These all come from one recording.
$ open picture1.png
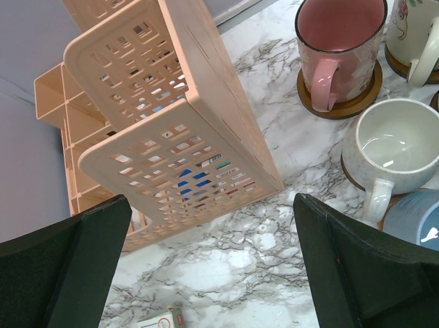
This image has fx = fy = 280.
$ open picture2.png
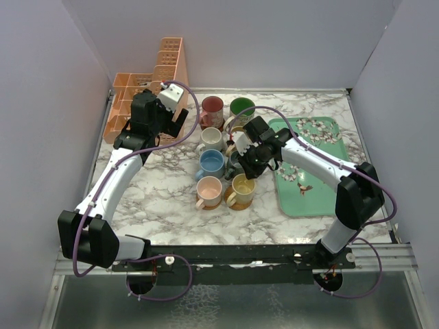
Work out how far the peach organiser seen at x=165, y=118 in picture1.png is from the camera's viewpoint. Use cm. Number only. 15
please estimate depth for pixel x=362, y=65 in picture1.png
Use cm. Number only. 30
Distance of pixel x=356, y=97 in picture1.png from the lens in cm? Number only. 37
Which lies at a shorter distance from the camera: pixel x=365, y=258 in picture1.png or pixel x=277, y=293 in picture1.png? pixel x=365, y=258 in picture1.png
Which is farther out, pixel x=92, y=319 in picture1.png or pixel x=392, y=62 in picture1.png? pixel x=392, y=62 in picture1.png
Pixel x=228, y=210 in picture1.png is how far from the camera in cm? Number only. 39
